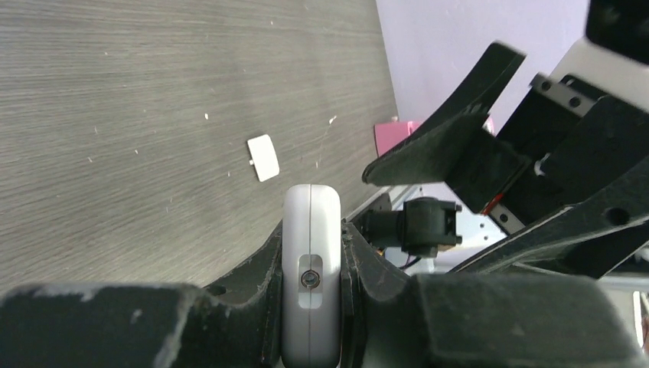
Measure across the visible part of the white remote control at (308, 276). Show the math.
Actual size ≈ 1.5 cm
Edge pixels: (283, 276), (339, 276)
Apparent size = 339 − 283 = 56 px
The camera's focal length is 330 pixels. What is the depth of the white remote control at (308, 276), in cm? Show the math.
Depth = focal length × actual size / apparent size = 330 × 1.5 / 56 = 8.8 cm
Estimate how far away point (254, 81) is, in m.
0.387
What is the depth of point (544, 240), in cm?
14.7
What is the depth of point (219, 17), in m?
0.351
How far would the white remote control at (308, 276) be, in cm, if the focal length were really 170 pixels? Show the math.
Depth = focal length × actual size / apparent size = 170 × 1.5 / 56 = 4.6 cm
